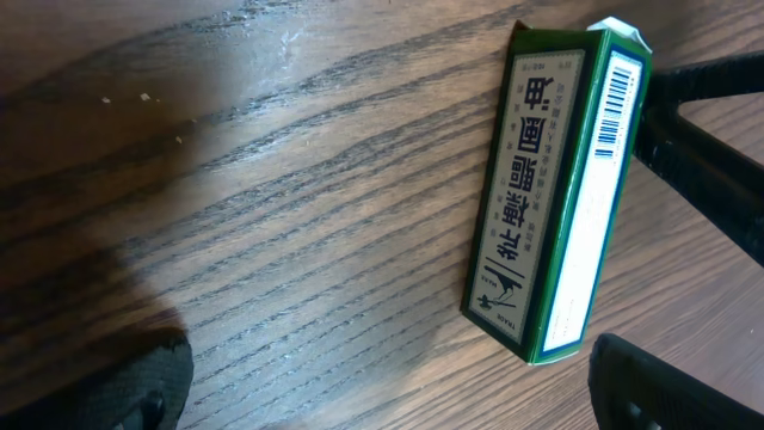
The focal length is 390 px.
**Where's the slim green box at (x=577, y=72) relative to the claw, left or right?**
right

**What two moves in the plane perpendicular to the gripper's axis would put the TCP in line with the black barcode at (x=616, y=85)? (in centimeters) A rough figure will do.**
right by 6, up by 6

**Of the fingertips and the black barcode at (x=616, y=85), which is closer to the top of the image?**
the black barcode at (x=616, y=85)

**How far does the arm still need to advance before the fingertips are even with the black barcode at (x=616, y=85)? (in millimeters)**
34

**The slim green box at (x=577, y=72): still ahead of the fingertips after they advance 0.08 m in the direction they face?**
nope

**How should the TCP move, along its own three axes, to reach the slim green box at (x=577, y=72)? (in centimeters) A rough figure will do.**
right by 5, up by 6, forward by 4

